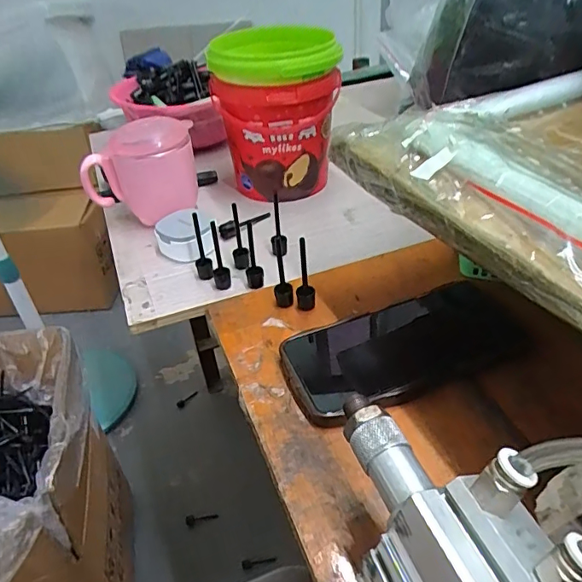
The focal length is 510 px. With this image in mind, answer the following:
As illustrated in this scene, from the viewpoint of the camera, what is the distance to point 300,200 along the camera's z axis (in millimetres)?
561

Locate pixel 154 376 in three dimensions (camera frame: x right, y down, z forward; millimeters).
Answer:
(-352, 222, 1319)

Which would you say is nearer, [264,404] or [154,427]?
[264,404]

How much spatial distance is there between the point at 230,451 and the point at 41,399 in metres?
0.42

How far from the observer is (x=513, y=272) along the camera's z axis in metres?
0.22

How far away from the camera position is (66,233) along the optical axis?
139.0 cm

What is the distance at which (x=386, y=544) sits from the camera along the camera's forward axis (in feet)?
0.62

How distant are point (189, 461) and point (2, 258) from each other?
57.4 cm

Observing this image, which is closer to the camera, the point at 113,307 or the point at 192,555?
the point at 192,555

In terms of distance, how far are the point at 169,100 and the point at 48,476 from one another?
1.548ft

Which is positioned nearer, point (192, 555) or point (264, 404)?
point (264, 404)

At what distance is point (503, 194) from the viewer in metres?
0.25

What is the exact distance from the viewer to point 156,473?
110.5cm

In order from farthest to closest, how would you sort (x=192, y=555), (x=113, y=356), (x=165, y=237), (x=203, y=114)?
(x=113, y=356) → (x=192, y=555) → (x=203, y=114) → (x=165, y=237)

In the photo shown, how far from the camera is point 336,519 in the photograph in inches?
10.79

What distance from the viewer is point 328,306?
0.41 m

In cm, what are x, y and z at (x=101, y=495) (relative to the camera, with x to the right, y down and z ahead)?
(-30.0, 32.5, 81.0)

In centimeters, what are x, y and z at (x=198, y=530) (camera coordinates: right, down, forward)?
(-18.3, 47.4, 100.9)

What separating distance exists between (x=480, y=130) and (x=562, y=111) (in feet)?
0.29

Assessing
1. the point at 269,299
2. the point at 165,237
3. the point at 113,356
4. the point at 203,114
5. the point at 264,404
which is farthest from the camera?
the point at 113,356

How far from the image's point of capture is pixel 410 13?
657mm

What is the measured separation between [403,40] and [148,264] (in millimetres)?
467

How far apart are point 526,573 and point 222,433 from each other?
104.5cm
